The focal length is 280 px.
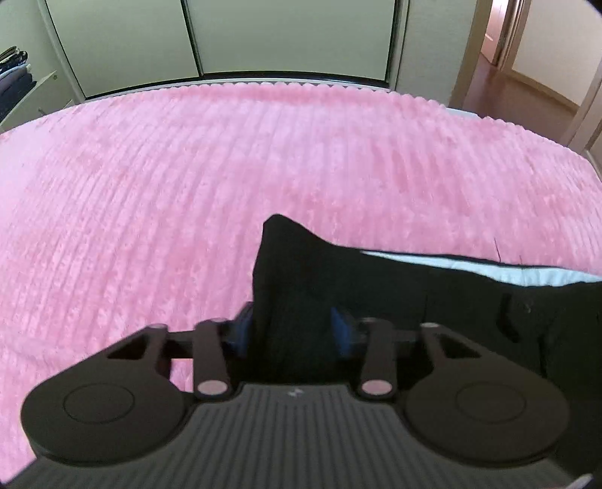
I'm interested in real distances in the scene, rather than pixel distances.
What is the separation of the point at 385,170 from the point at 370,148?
2.6 centimetres

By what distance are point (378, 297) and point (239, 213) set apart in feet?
0.38

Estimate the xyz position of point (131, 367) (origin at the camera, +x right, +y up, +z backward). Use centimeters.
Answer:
(-4.6, -3.3, -6.3)

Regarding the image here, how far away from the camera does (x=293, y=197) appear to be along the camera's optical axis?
0.21 metres

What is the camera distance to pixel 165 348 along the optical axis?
84 mm

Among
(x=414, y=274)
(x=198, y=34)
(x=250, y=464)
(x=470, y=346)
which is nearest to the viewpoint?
(x=250, y=464)

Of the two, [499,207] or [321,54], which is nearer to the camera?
[499,207]

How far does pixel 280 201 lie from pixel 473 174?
0.18 m

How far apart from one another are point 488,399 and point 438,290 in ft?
0.40

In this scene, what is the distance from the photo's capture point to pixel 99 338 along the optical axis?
0.16 m

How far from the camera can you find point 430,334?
0.09 meters

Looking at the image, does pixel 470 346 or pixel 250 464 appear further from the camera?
pixel 470 346

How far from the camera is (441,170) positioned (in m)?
0.23

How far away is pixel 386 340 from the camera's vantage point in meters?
0.09

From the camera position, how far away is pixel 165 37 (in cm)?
90.4

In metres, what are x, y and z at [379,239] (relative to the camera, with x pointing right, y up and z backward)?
(0.058, 0.006, -0.196)

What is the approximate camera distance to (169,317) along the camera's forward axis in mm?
172

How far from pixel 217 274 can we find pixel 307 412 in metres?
0.14

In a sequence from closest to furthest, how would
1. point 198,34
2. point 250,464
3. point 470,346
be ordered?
point 250,464, point 470,346, point 198,34

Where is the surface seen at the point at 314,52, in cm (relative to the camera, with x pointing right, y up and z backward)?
(6.8, 79.0, -94.5)

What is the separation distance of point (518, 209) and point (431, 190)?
95 millimetres

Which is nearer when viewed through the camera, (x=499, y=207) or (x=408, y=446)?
(x=408, y=446)

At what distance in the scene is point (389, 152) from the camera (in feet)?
0.77
